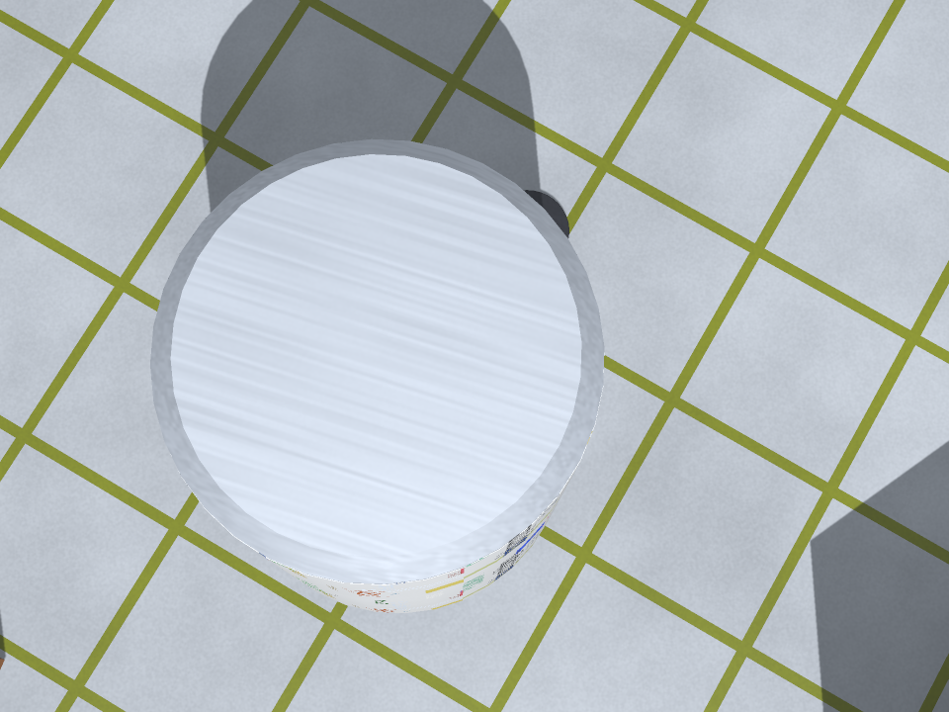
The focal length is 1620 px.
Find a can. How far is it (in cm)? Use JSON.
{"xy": [380, 371], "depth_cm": 25.9}
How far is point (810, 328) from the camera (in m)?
0.374
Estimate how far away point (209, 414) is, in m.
0.257
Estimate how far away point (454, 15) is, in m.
0.389
